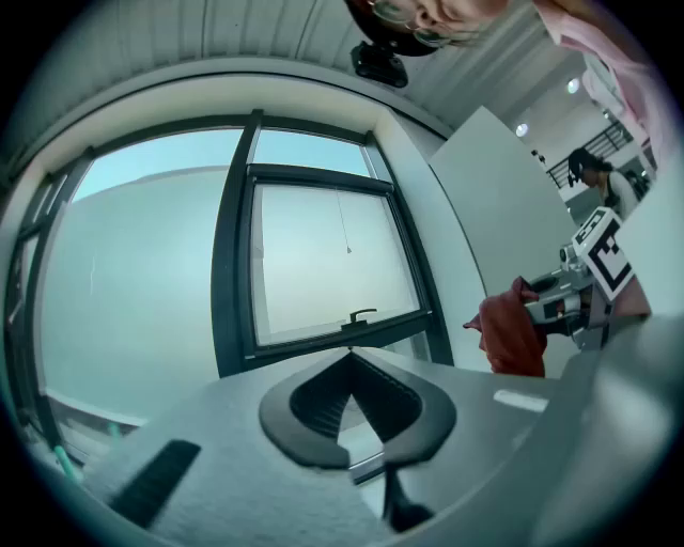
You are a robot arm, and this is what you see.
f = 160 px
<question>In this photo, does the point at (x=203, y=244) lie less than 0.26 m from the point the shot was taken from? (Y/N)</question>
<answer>N.</answer>
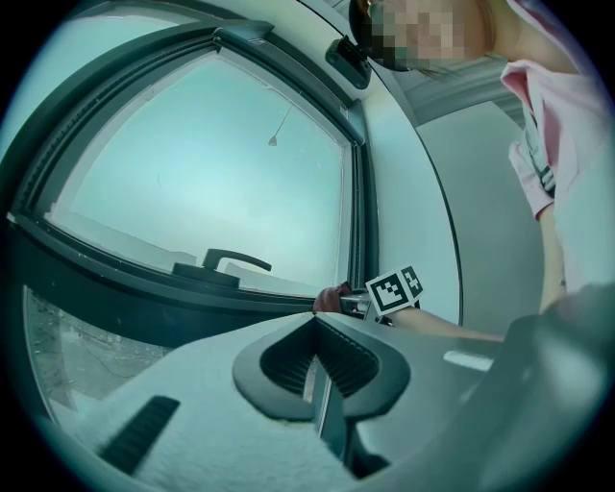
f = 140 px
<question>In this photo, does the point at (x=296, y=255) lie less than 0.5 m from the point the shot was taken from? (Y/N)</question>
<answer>Y.</answer>
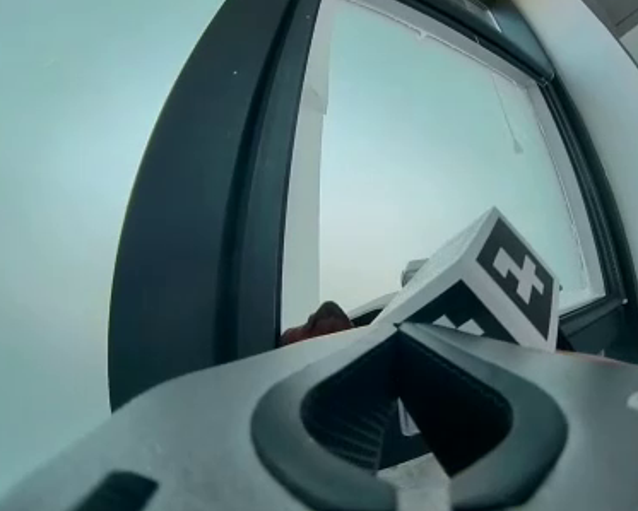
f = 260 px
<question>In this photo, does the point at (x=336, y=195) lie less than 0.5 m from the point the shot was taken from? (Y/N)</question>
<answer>Y.</answer>
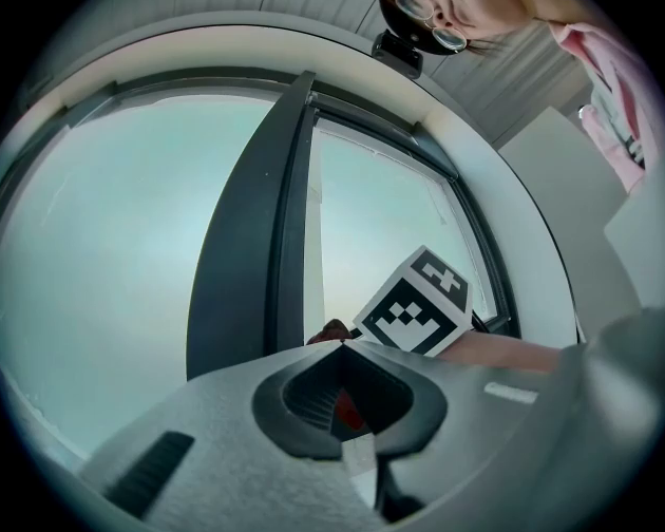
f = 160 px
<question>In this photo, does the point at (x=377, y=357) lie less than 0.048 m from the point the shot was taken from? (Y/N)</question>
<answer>N.</answer>
